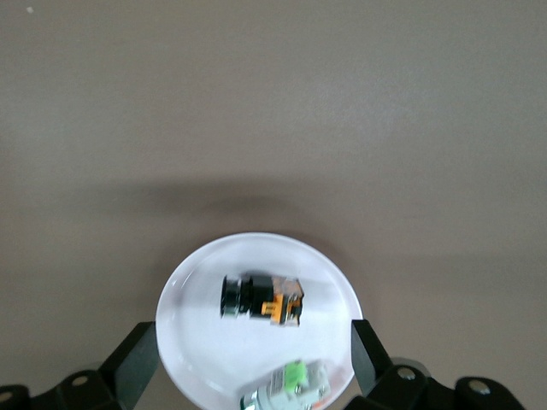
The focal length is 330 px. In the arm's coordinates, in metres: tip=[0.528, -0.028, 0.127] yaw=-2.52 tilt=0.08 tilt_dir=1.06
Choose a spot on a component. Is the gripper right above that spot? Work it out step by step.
Component: at (268, 296)
Going straight down, the gripper lands at: (272, 252)
Gap right in the picture ≈ -0.001 m
Gap up in the picture ≈ -0.027 m
Picture right, in the arm's axes = (cos(yaw), sin(yaw)) = (cos(-2.52), sin(-2.52)) = (-0.813, -0.582)
Picture up, in the arm's axes = (-sin(yaw), cos(yaw)) = (0.582, -0.813)
Move = gap right · picture right + gap up · picture up = -0.001 · (-0.813, -0.582) + (-0.027) · (0.582, -0.813) = (-0.015, 0.023) m
Goal = tip + move = (0.528, -0.028) + (-0.015, 0.023) = (0.513, -0.005) m
Distance to move = √((-0.015)² + 0.023²) = 0.027 m
Lined up (within 0.02 m)? 0.027 ≥ 0.02, so no
